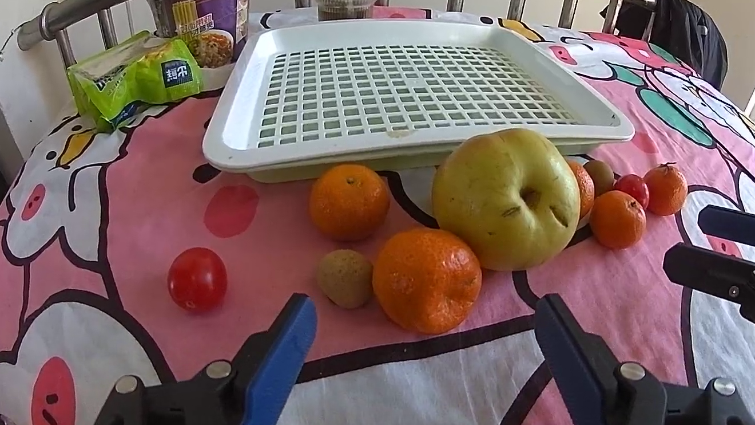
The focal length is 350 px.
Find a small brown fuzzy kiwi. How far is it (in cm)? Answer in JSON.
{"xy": [345, 271], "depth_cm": 14.6}
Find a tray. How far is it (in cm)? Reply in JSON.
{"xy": [377, 93], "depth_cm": 28.0}
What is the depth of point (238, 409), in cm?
6.0
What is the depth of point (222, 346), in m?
0.130
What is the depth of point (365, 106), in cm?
26.3
